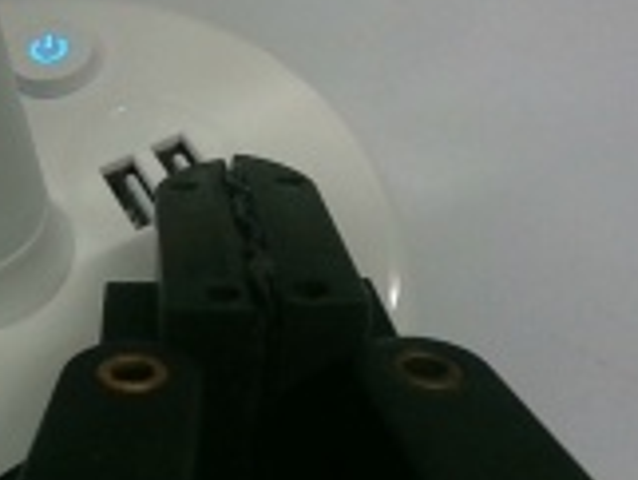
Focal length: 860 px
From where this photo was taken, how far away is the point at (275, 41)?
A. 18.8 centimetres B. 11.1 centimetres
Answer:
A
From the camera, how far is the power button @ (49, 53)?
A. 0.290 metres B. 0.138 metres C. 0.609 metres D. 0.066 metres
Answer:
B
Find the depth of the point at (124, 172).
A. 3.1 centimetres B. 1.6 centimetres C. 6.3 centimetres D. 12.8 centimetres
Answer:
D
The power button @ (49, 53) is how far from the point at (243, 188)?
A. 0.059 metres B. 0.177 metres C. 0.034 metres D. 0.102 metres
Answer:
A
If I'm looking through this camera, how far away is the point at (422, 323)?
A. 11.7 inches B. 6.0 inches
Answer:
B
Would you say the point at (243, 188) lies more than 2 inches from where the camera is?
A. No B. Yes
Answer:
B
